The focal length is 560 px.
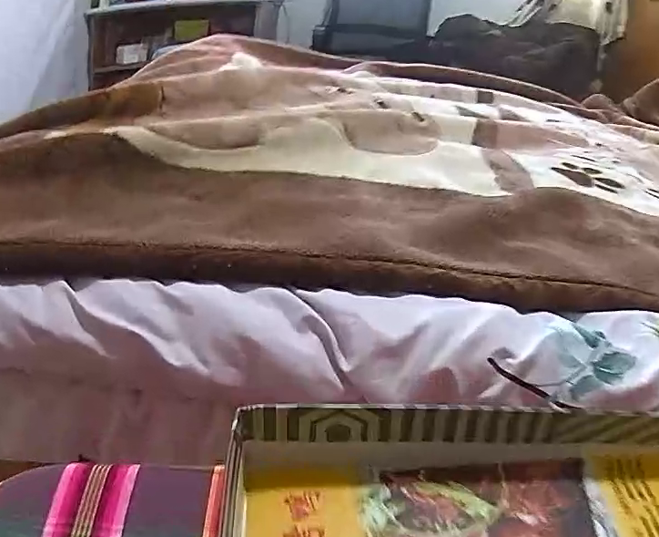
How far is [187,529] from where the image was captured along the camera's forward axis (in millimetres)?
216

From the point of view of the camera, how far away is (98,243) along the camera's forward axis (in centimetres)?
47.9

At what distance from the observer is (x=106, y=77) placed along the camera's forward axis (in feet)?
7.097

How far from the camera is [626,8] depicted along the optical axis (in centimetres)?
210.4

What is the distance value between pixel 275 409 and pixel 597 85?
2.430 metres

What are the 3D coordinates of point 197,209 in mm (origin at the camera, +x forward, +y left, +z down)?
(585, 140, -68)

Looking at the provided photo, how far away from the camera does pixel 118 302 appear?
441mm

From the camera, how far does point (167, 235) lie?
20.12 inches

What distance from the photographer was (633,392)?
42.0 cm

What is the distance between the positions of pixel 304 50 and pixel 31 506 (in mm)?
1662

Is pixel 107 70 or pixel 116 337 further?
pixel 107 70

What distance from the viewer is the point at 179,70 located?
123.7cm

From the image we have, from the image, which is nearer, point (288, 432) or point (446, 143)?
point (288, 432)

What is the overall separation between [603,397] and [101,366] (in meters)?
0.417

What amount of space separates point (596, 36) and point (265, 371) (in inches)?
94.41

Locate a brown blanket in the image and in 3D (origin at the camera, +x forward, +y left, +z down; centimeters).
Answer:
(343, 206), at (62.6, -1.4, -7.0)

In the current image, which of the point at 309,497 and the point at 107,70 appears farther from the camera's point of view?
the point at 107,70

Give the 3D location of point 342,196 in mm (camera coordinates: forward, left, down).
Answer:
(657, -13, -85)
